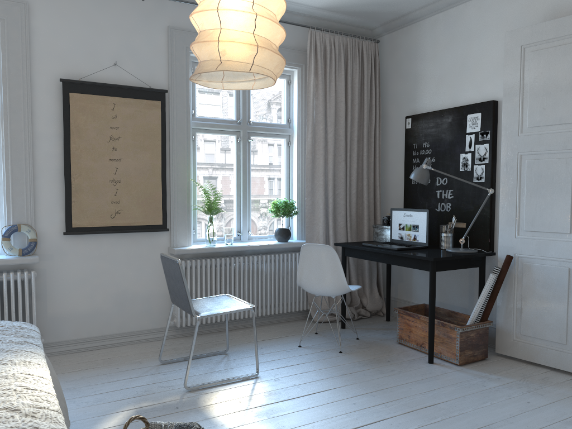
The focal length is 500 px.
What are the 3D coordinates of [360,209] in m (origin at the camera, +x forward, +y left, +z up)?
(4.79, -0.72, 0.13)

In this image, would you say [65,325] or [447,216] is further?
[447,216]

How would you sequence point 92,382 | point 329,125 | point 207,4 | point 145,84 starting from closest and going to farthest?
point 207,4, point 92,382, point 145,84, point 329,125

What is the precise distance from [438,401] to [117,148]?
2.86m

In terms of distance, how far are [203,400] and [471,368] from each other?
1822 mm

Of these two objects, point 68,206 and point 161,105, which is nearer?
point 68,206

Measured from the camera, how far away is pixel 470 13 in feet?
13.1

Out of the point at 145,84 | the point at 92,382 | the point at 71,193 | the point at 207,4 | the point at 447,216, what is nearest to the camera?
the point at 207,4

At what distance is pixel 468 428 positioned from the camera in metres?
2.53

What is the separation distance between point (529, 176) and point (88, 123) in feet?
10.5

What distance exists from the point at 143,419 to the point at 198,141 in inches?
110

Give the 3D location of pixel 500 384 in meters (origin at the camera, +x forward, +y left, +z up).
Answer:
(3.11, -1.35, -1.01)

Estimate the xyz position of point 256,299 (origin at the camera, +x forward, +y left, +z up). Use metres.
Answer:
(4.35, 0.26, -0.66)

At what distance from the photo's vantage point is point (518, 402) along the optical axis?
2849 mm

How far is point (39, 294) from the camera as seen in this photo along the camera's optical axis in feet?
11.9

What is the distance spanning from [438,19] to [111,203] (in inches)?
124

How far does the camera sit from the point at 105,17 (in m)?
3.74

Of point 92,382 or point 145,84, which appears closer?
point 92,382

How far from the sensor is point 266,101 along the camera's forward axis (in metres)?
4.60

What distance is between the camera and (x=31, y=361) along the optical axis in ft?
5.90

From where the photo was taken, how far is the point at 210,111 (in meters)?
4.33

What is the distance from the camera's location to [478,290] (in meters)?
3.74

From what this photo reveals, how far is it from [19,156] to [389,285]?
323 cm
